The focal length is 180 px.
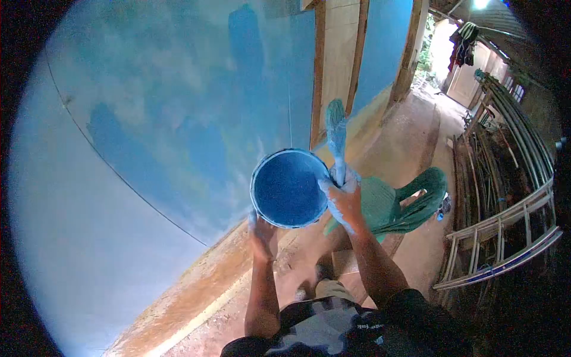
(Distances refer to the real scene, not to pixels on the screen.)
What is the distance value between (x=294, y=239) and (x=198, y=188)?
118.2cm

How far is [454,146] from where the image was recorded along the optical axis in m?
1.956

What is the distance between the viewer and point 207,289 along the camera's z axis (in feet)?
3.061

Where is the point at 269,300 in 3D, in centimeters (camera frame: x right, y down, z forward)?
(-5.1, 29.5, 39.4)

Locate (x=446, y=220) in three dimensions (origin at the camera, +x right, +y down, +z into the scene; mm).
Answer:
(1664, 380, 1369)

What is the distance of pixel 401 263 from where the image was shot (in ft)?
4.667

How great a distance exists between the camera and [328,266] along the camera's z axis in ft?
4.401

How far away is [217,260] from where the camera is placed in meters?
0.826

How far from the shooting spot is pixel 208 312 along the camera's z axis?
1123 mm

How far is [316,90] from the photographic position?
66.1cm

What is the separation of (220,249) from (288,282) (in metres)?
0.774

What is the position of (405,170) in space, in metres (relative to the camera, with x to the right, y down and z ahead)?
(1.255, -0.149, 1.678)

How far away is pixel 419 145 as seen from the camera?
202.7 cm

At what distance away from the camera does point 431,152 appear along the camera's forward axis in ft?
6.469

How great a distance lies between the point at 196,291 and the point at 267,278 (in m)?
0.740
